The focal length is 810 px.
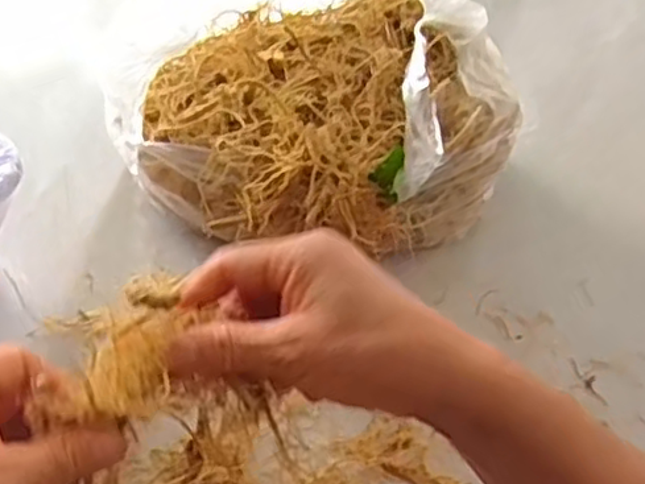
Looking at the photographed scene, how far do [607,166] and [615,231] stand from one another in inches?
2.78

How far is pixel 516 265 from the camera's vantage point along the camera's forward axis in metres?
0.558

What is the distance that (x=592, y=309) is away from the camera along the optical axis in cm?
53.6

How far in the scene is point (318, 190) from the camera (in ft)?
1.559

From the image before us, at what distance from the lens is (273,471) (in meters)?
0.443

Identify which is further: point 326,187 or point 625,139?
point 625,139

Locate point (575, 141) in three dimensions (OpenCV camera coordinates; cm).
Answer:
(19.8, -7.8, 64.6)

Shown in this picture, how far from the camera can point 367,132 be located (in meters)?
0.514

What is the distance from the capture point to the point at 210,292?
358mm

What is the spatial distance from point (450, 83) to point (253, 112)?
12.7 centimetres

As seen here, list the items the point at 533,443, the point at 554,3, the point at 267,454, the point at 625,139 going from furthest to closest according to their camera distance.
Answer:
the point at 554,3 > the point at 625,139 > the point at 267,454 > the point at 533,443

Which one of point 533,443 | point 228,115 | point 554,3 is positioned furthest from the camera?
point 554,3

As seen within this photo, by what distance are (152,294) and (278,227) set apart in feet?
0.550

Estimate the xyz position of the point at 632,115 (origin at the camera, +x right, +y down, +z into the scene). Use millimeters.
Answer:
(255, -104, 683)

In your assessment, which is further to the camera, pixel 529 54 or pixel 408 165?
pixel 529 54

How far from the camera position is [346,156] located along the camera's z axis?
0.501m

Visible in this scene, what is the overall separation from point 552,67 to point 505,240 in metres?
0.222

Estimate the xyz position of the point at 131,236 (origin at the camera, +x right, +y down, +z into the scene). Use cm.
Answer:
(-14.4, -0.3, 60.1)

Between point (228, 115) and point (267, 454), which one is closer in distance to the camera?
point (267, 454)

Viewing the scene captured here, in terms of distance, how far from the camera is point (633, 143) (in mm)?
658

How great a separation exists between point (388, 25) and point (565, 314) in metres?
0.228

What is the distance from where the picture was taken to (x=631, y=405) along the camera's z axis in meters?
0.491

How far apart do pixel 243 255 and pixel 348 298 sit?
0.182 feet
